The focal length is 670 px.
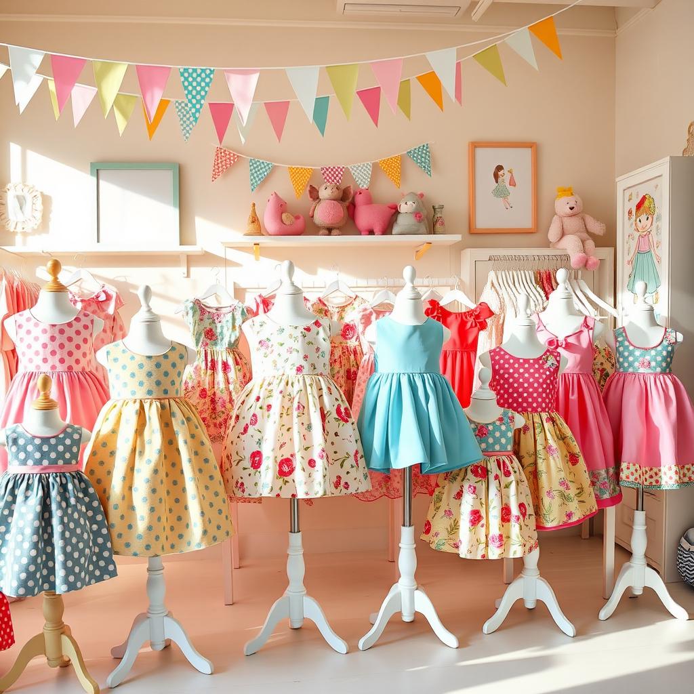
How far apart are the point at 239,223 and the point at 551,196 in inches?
68.9

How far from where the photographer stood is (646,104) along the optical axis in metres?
3.55

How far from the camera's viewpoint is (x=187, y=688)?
2.12m

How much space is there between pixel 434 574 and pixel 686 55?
2.75 m

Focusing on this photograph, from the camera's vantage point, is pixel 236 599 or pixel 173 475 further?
pixel 236 599

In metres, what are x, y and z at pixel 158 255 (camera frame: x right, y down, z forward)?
(-1.00, -0.49, 3.57)

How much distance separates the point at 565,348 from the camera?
263cm

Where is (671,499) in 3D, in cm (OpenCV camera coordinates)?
(140, 66, 289)

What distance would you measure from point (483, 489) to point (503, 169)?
2.08m

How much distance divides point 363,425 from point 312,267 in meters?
1.52

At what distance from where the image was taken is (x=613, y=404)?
106 inches

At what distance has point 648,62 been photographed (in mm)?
3514

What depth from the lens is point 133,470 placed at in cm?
205

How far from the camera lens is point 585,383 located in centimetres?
263

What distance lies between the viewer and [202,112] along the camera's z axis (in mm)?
3551

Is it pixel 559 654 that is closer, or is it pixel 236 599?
pixel 559 654

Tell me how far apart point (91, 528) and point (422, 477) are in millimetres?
1372

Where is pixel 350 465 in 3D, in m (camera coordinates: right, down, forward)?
(0.01, 0.39, 2.22)

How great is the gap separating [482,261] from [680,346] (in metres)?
1.11

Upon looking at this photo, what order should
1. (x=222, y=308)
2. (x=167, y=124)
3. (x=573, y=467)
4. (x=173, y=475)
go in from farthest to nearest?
(x=167, y=124)
(x=222, y=308)
(x=573, y=467)
(x=173, y=475)

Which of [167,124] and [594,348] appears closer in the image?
[594,348]

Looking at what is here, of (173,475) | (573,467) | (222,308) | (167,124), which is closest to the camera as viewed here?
(173,475)

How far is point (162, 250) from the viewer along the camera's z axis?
342 centimetres
